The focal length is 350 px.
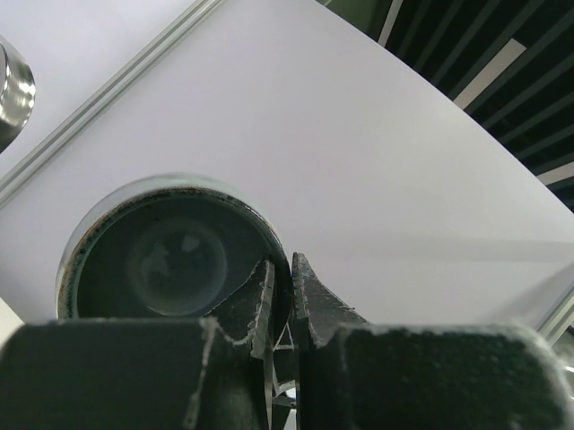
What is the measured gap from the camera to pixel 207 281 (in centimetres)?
16.1

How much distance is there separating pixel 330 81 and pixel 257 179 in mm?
274

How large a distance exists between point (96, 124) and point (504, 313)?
0.952 metres

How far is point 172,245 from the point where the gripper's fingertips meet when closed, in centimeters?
5.1

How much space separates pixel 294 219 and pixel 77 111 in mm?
529

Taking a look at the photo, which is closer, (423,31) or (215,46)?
(215,46)

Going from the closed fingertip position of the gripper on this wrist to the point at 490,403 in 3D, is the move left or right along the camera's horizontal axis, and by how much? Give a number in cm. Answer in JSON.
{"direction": "right", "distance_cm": 1.7}

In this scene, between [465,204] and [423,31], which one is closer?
[465,204]

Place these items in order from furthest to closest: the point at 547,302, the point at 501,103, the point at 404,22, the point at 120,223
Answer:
1. the point at 404,22
2. the point at 501,103
3. the point at 547,302
4. the point at 120,223

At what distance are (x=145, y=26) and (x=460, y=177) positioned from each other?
74.2cm

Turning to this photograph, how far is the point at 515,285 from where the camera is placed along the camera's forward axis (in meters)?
0.703

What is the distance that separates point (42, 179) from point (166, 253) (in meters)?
0.784

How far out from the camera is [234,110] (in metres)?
0.774

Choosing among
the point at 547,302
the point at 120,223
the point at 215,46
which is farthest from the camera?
the point at 215,46

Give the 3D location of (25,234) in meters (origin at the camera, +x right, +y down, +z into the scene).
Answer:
(-0.562, 0.034, 0.746)

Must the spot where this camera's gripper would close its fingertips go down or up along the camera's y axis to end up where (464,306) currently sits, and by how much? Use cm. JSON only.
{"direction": "down", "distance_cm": 15.8}

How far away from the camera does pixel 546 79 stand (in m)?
1.425

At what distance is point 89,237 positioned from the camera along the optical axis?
122mm

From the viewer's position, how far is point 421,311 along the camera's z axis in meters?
0.697

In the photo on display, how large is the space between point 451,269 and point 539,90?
1.280 m

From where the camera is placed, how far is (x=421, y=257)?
2.341ft

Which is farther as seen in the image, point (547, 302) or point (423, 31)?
point (423, 31)

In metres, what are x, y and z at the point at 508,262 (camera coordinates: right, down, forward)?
(0.450, 0.089, 0.710)

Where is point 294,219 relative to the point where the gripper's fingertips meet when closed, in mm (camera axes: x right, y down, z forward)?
(15, -17, 580)

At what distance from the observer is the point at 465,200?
730 mm

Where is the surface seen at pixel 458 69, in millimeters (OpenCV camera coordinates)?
(908, -792, 1846)

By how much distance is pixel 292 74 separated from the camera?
2.571 feet
